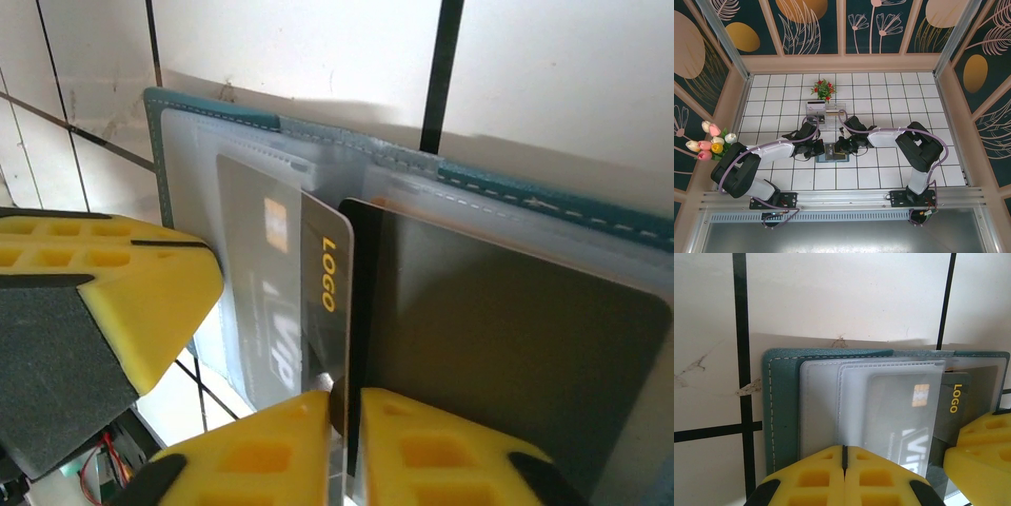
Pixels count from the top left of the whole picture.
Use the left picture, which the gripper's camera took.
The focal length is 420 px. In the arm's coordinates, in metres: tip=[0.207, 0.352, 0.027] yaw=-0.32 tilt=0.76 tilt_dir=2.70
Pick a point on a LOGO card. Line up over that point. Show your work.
LOGO card: at (328, 285)
Spot straight below the gripper: (345, 411)
Gap right in the picture ≈ -0.003 m
Gap up in the picture ≈ 0.031 m
Picture right, in the arm's axes = (cos(yaw), sin(yaw)) = (cos(-0.32), sin(-0.32)) = (0.949, -0.315)
Picture up, in the arm's axes = (-sin(yaw), cos(yaw)) = (0.315, 0.949)
Move = gap right × picture right + gap up × picture up = -0.003 × (0.949, -0.315) + 0.031 × (0.315, 0.949) = (0.007, 0.030) m
Goal = tip + move = (0.207, 0.352) + (0.007, 0.030) = (0.214, 0.382) m
Distance to move = √(0.007² + 0.030²) = 0.031 m
Lined up to begin with (within 0.02 m)? 0.031 ≥ 0.02, so no
